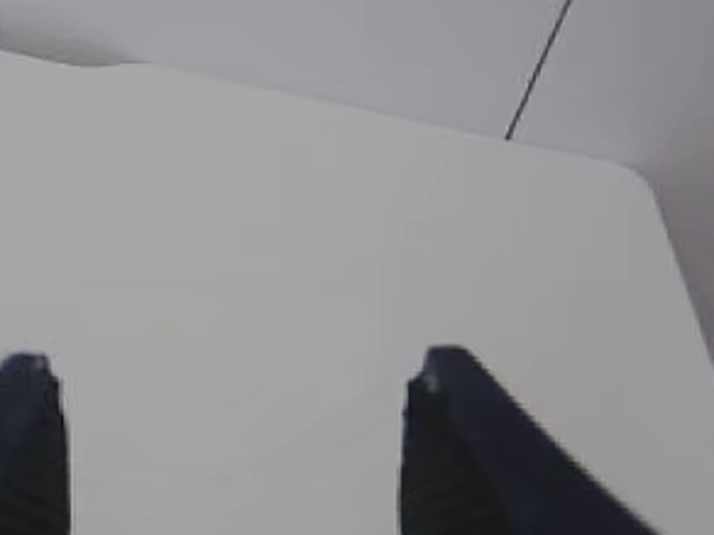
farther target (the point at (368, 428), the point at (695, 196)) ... The point at (695, 196).
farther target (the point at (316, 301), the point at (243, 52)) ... The point at (243, 52).
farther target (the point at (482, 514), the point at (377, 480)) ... The point at (377, 480).
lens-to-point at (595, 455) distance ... 70 centimetres.
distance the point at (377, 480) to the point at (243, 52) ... 34 centimetres.
